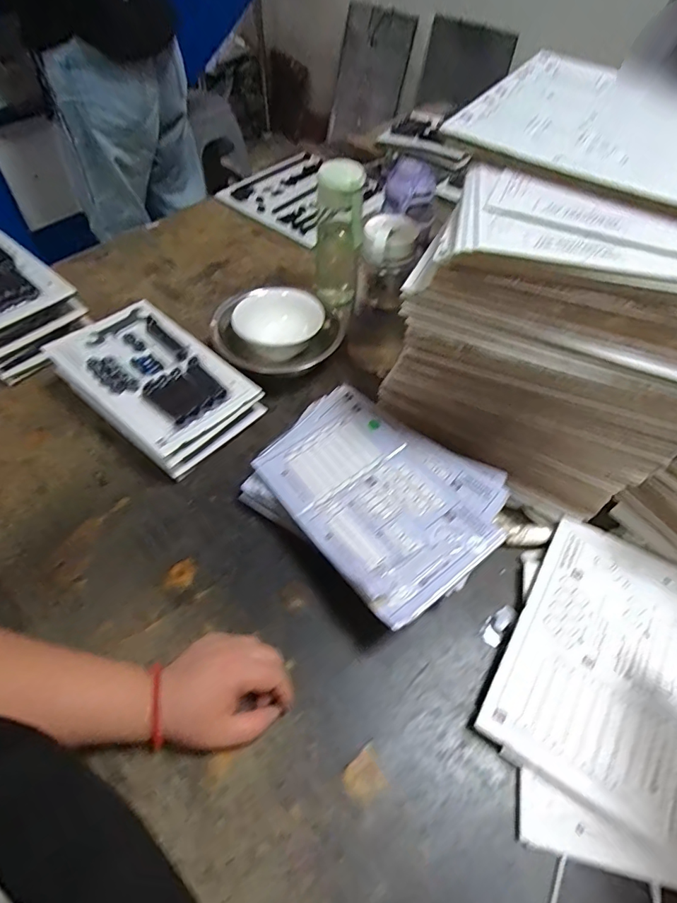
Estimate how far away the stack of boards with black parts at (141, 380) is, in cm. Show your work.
Edges: (89, 324), (225, 444)
Physical size ≈ 23.9 cm
Size in pixels = sqrt((225 - 89)^2 + (444 - 324)^2) = 181 px
Focal length ≈ 460 px
Distance = focal length * physical size / size in pixels = 460 * 23.9 / 181 = 60.7 cm
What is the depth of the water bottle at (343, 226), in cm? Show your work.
Edges: (342, 158), (337, 313)
Physical size ≈ 24.0 cm
Size in pixels = sqrt((342 - 337)^2 + (313 - 158)^2) = 155 px
Distance = focal length * physical size / size in pixels = 460 * 24.0 / 155 = 71.2 cm
